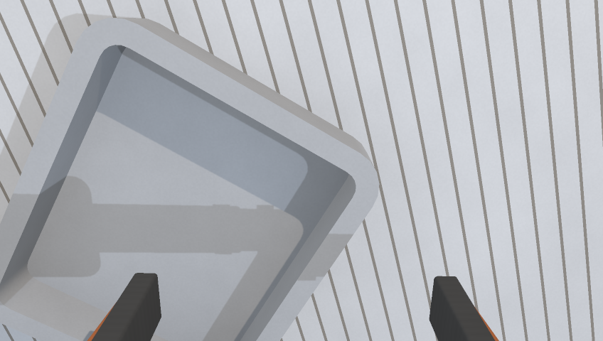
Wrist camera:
- the spot at <45, 20> depth from viewpoint: 0.148 meters
- the spot at <533, 261> to the spot at <304, 122> depth separation: 0.039 meters
- the spot at <294, 152>/the spot at <387, 321> closer to camera: The spot at <294, 152>
- the tray at pixel <175, 195> depth (from camera): 0.164 meters
- range to the spot at <532, 23>: 0.149 meters
- measured depth of the spot at <393, 30>: 0.150 meters
- the tray at pixel <175, 195> to the spot at <294, 152> dist: 0.046 meters
